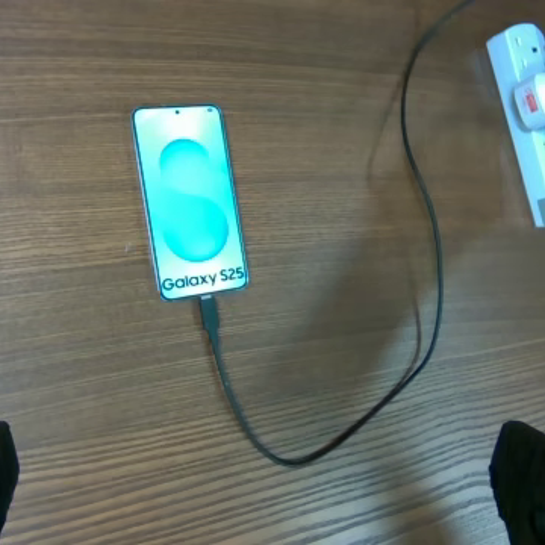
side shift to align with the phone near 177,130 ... left by 6.1 cm
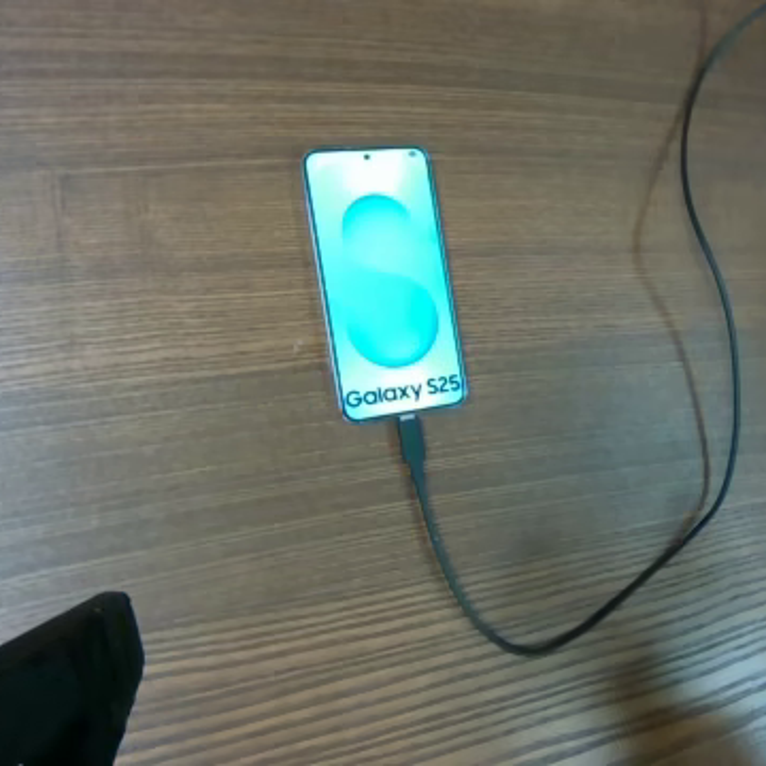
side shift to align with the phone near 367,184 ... left by 6.1 cm
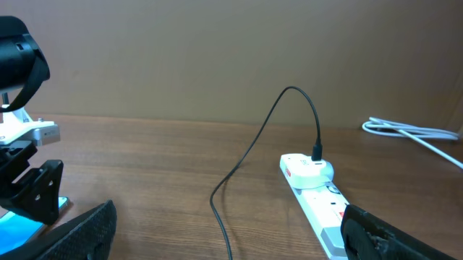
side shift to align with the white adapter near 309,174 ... right by 11.7 cm
